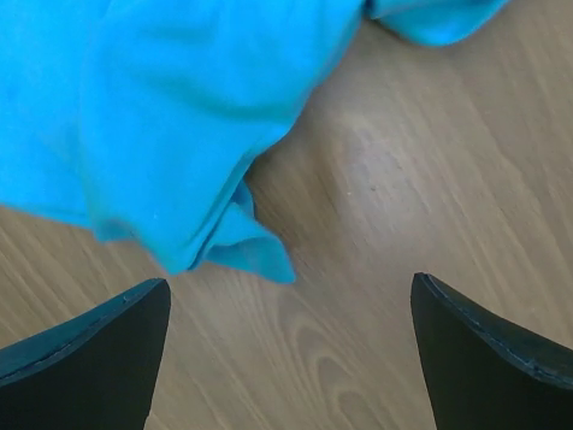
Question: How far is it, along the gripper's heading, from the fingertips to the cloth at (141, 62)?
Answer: Still 8.3 centimetres.

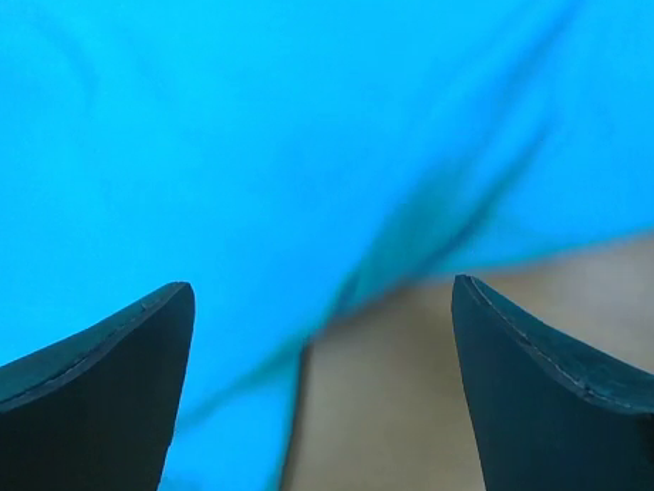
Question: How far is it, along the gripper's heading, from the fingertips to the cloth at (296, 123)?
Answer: Still 14.1 centimetres.

